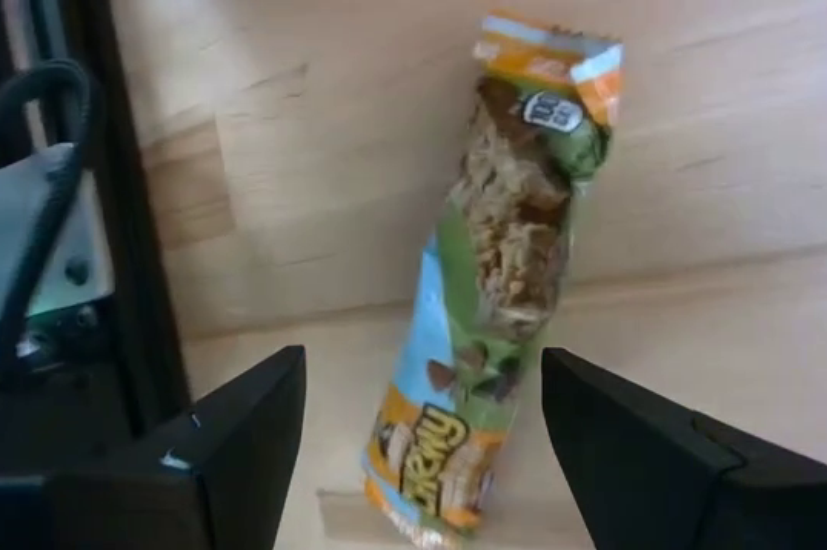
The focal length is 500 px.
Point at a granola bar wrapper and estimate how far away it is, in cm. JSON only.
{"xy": [498, 251], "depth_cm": 11.0}
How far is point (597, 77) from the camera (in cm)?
10.1
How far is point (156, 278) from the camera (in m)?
0.17
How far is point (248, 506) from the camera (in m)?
0.07
